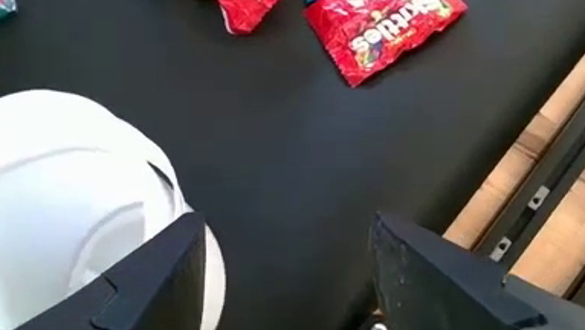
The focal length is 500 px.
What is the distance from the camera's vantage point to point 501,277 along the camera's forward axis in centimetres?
7.6

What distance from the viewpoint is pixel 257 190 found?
1.004 feet

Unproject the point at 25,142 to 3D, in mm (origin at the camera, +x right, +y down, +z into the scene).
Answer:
(-131, -11, 230)

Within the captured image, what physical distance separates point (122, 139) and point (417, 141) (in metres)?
0.17

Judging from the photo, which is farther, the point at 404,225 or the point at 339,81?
the point at 339,81

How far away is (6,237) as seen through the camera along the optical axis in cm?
25.9

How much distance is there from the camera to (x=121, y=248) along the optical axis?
11.98 inches

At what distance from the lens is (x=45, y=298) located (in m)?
0.29

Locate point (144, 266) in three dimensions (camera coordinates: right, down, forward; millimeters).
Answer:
(-23, 15, 74)

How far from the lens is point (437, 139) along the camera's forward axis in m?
0.30

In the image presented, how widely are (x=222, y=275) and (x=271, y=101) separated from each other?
0.372ft

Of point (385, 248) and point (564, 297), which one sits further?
point (564, 297)

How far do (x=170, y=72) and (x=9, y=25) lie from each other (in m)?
0.13

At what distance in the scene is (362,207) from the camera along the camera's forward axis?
296 millimetres

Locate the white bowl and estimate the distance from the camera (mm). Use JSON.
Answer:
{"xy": [11, 208], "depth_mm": 253}

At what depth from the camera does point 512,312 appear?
0.07 m

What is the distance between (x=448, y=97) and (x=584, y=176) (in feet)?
0.30
